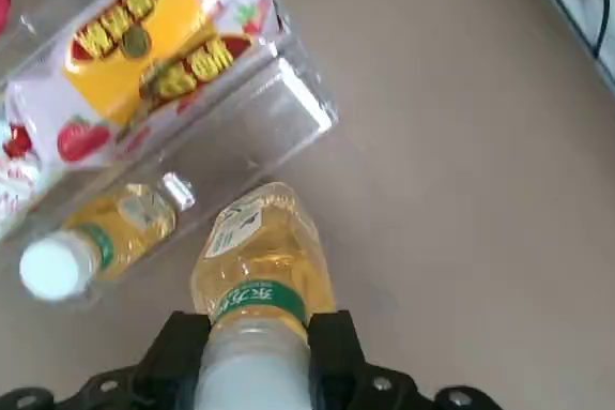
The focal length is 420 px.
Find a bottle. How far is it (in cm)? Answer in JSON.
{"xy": [78, 259], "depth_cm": 25.9}
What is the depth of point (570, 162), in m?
0.406
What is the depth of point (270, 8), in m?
0.241
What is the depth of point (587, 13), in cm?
38.3
